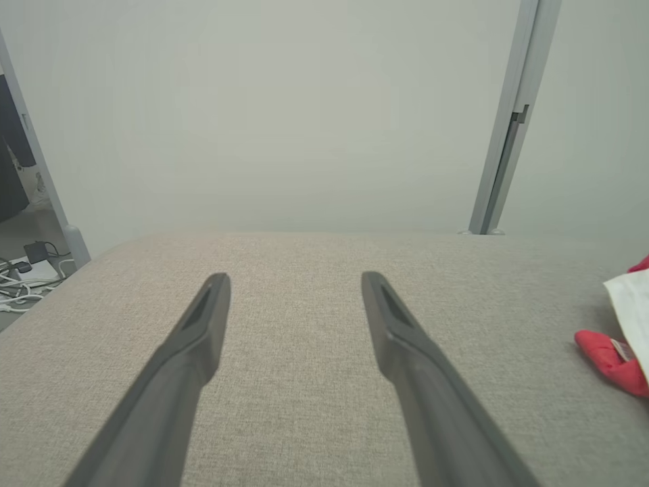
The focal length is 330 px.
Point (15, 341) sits 10.5 inches from the camera.
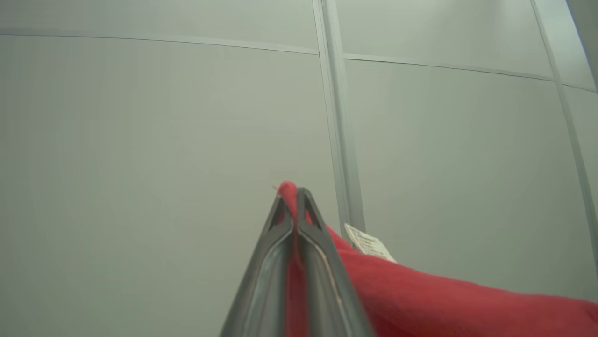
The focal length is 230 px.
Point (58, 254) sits 15.2 inches from the camera.
